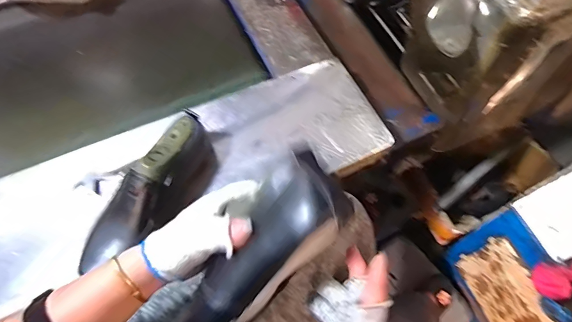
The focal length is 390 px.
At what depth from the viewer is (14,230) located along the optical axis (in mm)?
653

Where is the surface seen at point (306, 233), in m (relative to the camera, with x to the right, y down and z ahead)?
(0.019, 0.062, 0.338)

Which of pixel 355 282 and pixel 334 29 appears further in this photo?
pixel 334 29

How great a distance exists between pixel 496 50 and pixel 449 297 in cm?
78.5

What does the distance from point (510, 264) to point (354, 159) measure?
46.4 centimetres

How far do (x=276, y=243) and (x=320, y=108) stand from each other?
0.41 metres

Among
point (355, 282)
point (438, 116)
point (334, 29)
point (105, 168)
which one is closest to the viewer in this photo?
point (355, 282)

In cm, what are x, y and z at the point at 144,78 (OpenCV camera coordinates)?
(-36.1, -21.4, 102.6)

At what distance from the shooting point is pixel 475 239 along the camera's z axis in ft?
3.14

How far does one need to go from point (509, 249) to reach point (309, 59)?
1.943 ft

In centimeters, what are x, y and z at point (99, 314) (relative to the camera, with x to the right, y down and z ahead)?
(-17.8, 14.7, 39.8)

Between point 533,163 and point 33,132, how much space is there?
4.485 feet

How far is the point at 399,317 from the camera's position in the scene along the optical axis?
2.120 feet

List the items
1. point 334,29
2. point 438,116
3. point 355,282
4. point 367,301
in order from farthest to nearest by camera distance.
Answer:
point 334,29 → point 438,116 → point 355,282 → point 367,301

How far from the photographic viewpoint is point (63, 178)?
2.219 ft

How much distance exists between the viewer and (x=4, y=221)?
2.151 feet

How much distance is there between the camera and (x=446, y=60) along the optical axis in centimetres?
73.1

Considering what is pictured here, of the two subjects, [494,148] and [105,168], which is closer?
[105,168]

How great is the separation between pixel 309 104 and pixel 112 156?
1.160ft

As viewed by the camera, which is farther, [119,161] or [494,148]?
[494,148]

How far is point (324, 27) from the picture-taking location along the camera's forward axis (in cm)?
89.3

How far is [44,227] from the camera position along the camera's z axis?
2.163 feet

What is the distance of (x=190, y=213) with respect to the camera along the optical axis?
41.8cm
